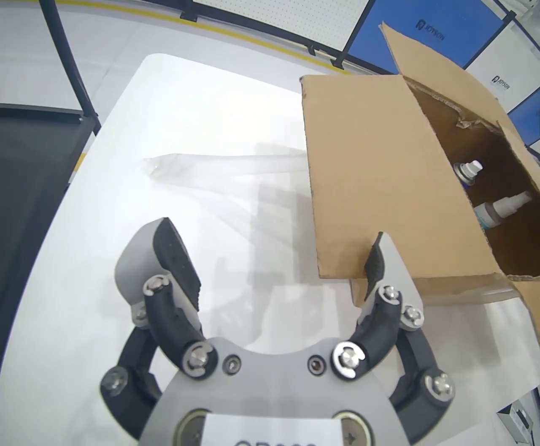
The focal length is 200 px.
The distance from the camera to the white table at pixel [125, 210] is 22.2 cm.
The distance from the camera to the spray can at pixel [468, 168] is 28.3 cm.
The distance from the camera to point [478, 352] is 28.3 cm.
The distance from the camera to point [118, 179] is 23.4 cm.
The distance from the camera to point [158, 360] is 18.1 cm.
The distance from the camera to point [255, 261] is 24.4 cm.
